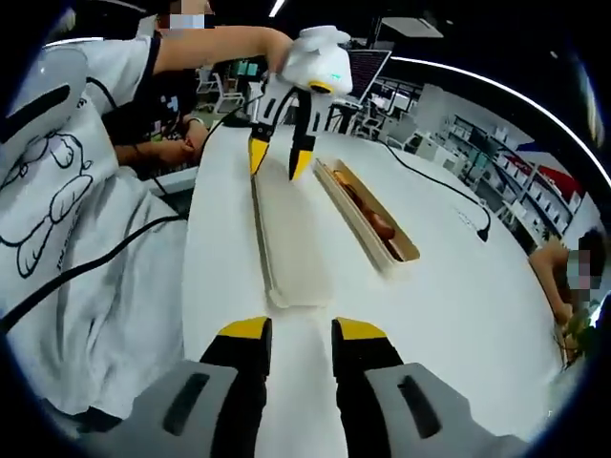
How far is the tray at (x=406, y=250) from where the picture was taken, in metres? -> 0.217 metres, roughly.
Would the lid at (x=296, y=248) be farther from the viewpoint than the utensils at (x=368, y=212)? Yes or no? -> No
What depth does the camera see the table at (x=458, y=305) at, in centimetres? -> 18.4 centimetres, roughly.
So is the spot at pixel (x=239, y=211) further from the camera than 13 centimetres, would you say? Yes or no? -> Yes
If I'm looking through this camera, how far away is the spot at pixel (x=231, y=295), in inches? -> Roughly 5.6 inches from the viewpoint.
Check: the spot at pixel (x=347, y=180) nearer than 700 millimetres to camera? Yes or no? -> Yes
